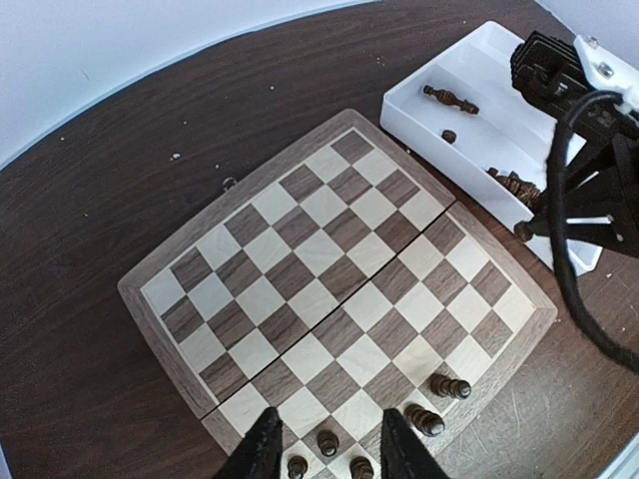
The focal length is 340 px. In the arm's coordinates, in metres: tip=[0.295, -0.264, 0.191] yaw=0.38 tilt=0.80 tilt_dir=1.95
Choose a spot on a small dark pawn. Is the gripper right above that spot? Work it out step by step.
Small dark pawn: at (298, 466)
Spot straight below the gripper: (331, 396)
Offset right in the picture ≈ -0.025 m
Offset up in the picture ≈ -0.054 m
Picture right, in the arm's axes = (cos(yaw), sin(yaw)) = (cos(0.38), sin(0.38)) = (0.929, 0.371)
Picture up, in the arm's axes = (-sin(yaw), cos(yaw)) = (-0.371, 0.929)
Move = offset right · picture right + offset up · picture up = -0.025 · (0.929, 0.371) + (-0.054) · (-0.371, 0.929) = (-0.003, -0.059) m
Goal = tip + move = (0.295, -0.264) + (-0.003, -0.059) = (0.292, -0.323) m
Distance to move = √((-0.003)² + (-0.059)²) = 0.059 m
Lined up (within 0.02 m)? 0.059 ≥ 0.02, so no
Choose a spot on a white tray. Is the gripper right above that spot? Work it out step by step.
White tray: at (509, 137)
Spot straight below the gripper: (331, 396)
Offset right in the picture ≈ 0.207 m
Offset up in the picture ≈ 0.263 m
Picture right, in the arm's axes = (cos(yaw), sin(yaw)) = (cos(0.38), sin(0.38)) = (0.929, 0.371)
Picture up, in the arm's axes = (-sin(yaw), cos(yaw)) = (-0.371, 0.929)
Move = offset right · picture right + offset up · picture up = 0.207 · (0.929, 0.371) + 0.263 · (-0.371, 0.929) = (0.095, 0.321) m
Goal = tip + move = (0.295, -0.264) + (0.095, 0.321) = (0.390, 0.057) m
Distance to move = √(0.095² + 0.321²) = 0.335 m
Lined up (within 0.02 m)? 0.335 ≥ 0.02, so no
